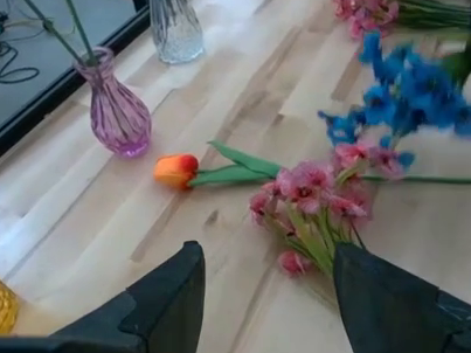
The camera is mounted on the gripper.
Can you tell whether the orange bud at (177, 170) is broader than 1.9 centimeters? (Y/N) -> Y
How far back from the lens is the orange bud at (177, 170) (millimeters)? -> 364 millimeters
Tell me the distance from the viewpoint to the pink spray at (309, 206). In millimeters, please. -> 281 millimeters
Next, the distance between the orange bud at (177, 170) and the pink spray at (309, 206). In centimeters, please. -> 14.2 centimeters
